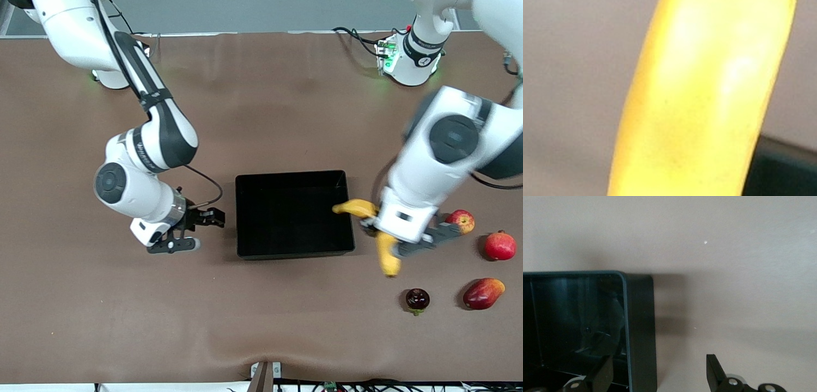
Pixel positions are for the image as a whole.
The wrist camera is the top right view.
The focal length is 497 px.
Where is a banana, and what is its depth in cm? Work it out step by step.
Pixel: (703, 103)
Opposite edges: (623, 113), (755, 144)
Size in pixels = sqrt((755 - 623)^2 + (144 - 113)^2) = 136 px
Physical size ≈ 3.5 cm
Depth = focal length * physical size / size in pixels = 497 * 3.5 / 136 = 12.8 cm
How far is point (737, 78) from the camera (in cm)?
12.2
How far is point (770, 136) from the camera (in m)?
0.436
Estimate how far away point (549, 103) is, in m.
0.436
